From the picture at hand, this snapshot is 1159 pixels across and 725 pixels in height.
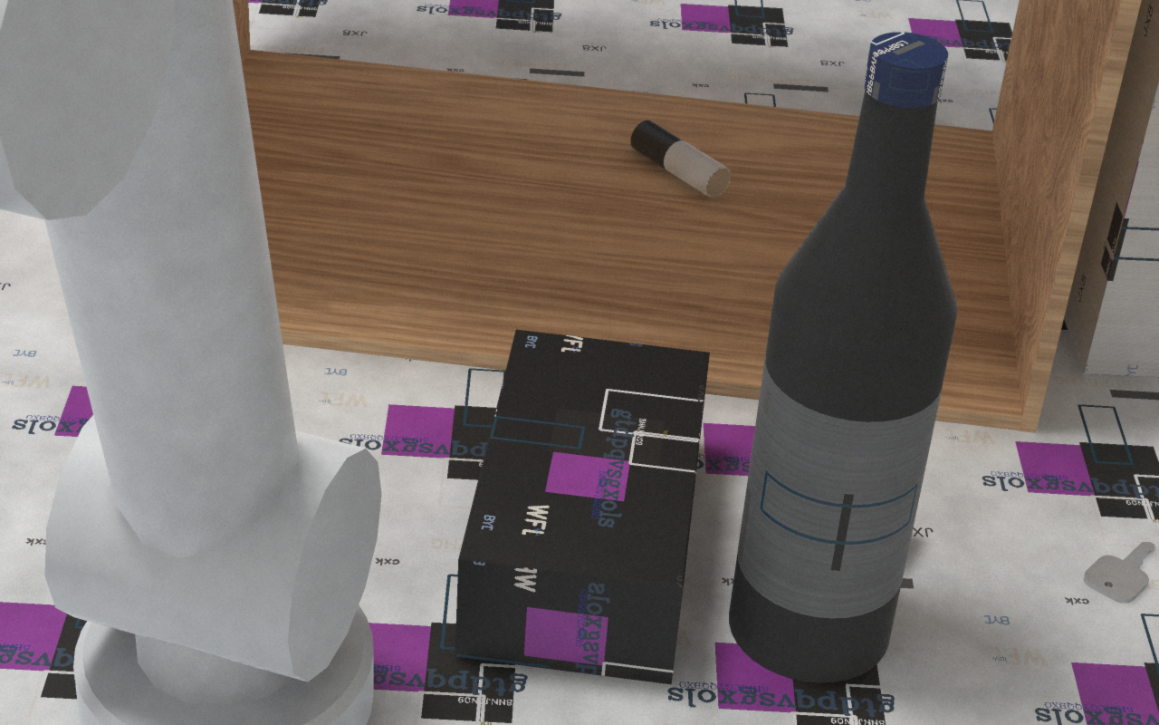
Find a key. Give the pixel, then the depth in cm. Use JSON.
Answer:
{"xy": [1120, 575], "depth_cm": 99.9}

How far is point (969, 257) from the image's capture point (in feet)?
3.98

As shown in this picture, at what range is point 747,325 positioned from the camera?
1.14 meters

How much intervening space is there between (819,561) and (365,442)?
27.3 centimetres

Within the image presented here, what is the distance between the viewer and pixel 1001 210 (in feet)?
4.12

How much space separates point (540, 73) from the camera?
1.39 meters

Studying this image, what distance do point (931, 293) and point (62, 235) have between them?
0.34 m

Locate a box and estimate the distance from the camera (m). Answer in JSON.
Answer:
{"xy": [584, 508], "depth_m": 0.925}

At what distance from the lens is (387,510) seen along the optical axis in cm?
100.9

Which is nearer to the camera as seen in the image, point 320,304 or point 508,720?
point 508,720

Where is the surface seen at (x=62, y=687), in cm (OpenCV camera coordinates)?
(-22.7, 14.3, 89.9)

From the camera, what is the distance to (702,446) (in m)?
1.07

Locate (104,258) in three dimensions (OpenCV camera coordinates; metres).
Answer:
(-0.158, -0.034, 0.679)

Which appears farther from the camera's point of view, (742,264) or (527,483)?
(742,264)

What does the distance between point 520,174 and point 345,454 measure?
1.552ft

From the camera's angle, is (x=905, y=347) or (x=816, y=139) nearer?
(x=905, y=347)

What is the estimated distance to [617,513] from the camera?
36.39 inches

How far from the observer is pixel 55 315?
1.12 m

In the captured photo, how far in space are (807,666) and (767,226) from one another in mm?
375
